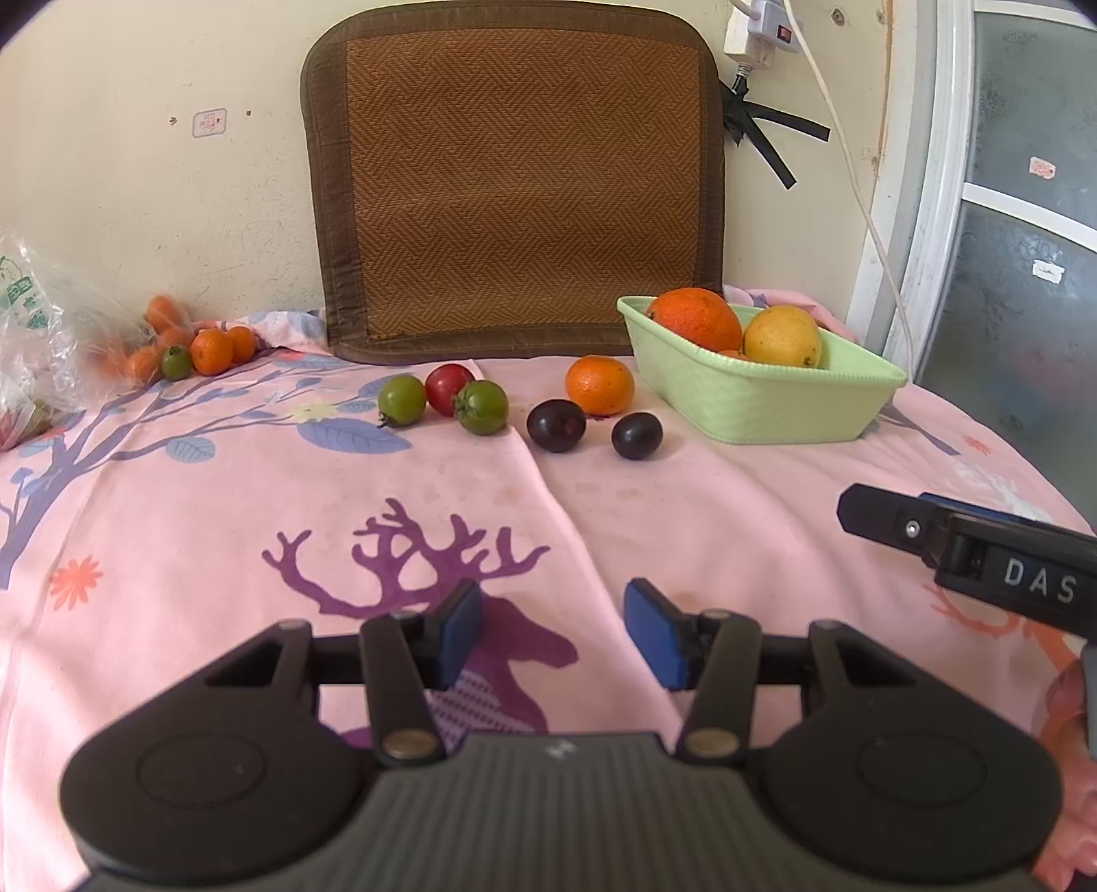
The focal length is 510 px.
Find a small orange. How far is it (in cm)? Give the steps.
Position in the image: (600, 385)
Opposite edges: (565, 375), (633, 398)
Apparent size = √((633 − 565)² + (398 − 375)²) = 72 px
True size ≈ 4.2 cm
Distance from the camera = focal length × true size ÷ apparent size = 510 × 4.2 ÷ 72 = 29.8 cm
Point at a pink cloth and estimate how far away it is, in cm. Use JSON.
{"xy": [205, 521], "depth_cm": 18.2}
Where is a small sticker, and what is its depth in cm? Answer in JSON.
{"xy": [208, 123], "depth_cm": 28.0}
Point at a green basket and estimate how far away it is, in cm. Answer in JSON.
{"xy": [762, 405], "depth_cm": 26.1}
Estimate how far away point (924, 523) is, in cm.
12.8
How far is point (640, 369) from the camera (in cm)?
36.4
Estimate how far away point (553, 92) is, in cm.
35.2
